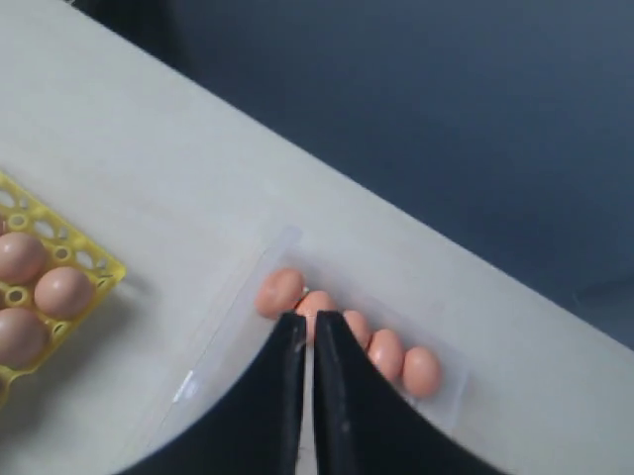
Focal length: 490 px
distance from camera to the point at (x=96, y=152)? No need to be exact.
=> 53 centimetres.
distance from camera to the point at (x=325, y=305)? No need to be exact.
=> 49 centimetres.
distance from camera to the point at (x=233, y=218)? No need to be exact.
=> 55 centimetres.
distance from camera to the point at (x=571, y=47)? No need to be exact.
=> 66 centimetres.
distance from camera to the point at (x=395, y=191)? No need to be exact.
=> 108 centimetres.
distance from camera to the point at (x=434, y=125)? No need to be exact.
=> 88 centimetres.
